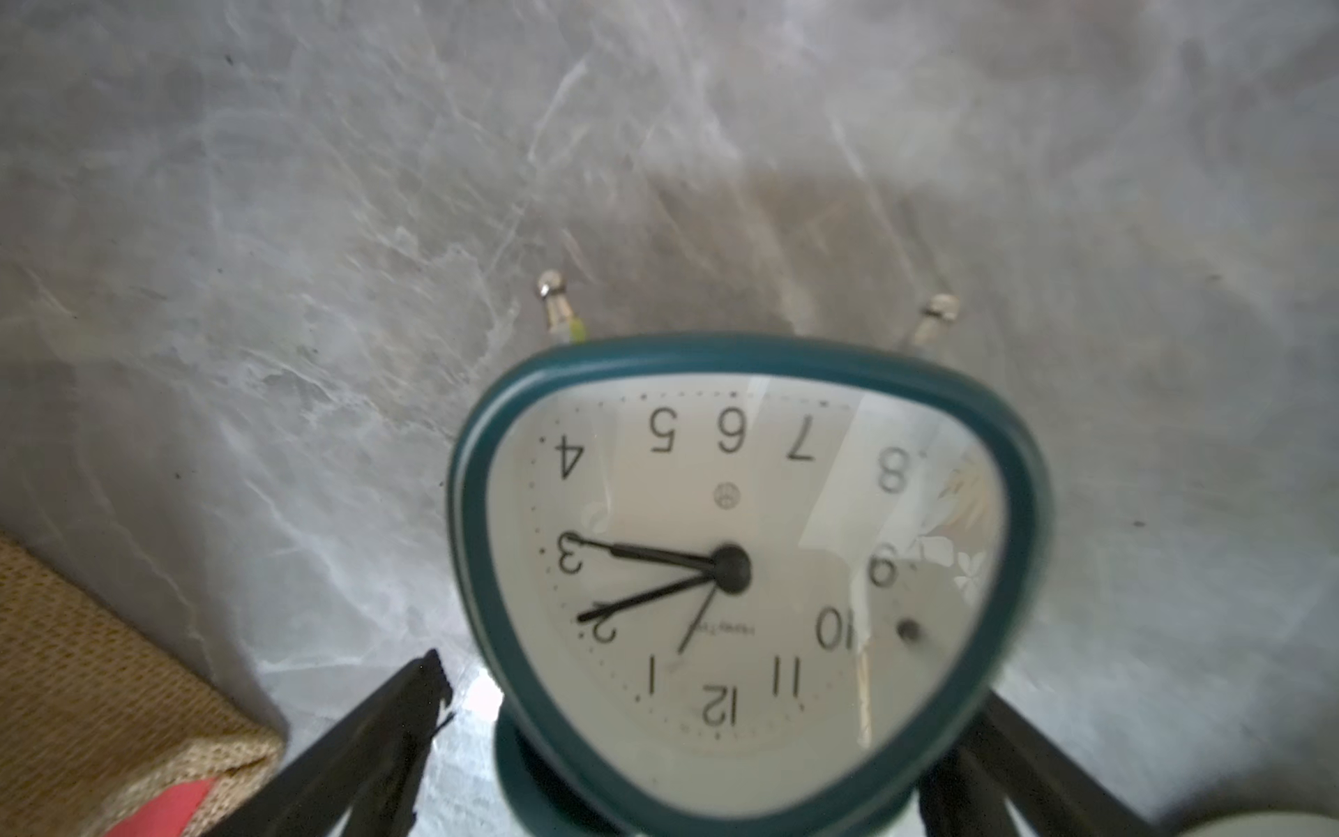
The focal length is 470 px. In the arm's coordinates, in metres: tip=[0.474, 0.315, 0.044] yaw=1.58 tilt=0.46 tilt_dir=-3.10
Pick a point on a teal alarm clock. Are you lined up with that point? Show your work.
Teal alarm clock: at (731, 566)
Where the gripper would land: (669, 684)
Offset right in the picture ~ 0.010 m
Offset up in the picture ~ 0.028 m
Picture right, in the arm's axes = (cos(yaw), sin(yaw)) = (cos(1.58), sin(1.58)) = (-0.009, 1.000)
Picture up, in the arm's axes = (-sin(yaw), cos(yaw)) = (-1.000, -0.009)
Move = offset right * picture right + offset up * picture up = 0.010 * (-0.009, 1.000) + 0.028 * (-1.000, -0.009) = (-0.028, 0.010) m
Goal = tip + move = (0.474, 0.315) + (-0.028, 0.010) = (0.446, 0.325) m
Length of the move = sqrt((-0.028)**2 + 0.010**2) = 0.030 m
Lined up (within 0.02 m)? 0.030 >= 0.02, so no
